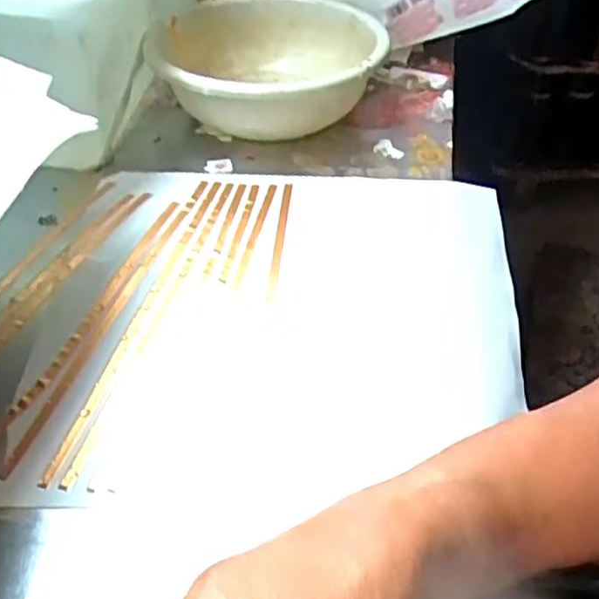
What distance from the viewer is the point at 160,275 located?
43.4 cm

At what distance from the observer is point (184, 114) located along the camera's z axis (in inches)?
22.34

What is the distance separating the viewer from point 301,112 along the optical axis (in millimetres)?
527

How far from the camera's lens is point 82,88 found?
0.469 meters

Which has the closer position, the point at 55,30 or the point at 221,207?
the point at 55,30

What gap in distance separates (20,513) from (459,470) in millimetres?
223

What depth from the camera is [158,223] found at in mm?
474

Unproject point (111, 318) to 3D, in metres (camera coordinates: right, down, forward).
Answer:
(-0.113, 0.012, 0.418)

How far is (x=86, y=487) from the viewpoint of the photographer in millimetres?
347

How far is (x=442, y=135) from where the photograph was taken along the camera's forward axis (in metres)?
0.563

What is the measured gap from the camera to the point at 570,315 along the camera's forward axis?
111.5 cm

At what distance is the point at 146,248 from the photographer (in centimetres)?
45.8

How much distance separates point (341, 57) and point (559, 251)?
748 millimetres

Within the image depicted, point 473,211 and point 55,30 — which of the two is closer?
point 55,30

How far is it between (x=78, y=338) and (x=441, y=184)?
275mm

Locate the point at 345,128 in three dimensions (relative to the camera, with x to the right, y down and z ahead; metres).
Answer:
(0.038, -0.139, 0.563)

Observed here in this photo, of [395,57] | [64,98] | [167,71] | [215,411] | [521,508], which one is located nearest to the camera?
[521,508]

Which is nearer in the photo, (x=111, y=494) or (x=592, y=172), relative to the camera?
(x=111, y=494)

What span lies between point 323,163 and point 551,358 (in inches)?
23.56

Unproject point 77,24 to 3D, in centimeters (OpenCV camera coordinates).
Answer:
(-13.6, -16.9, 43.0)

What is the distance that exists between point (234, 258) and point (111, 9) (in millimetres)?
182

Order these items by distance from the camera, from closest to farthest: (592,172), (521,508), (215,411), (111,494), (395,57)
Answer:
(521,508) < (111,494) < (215,411) < (395,57) < (592,172)

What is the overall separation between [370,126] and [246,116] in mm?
114
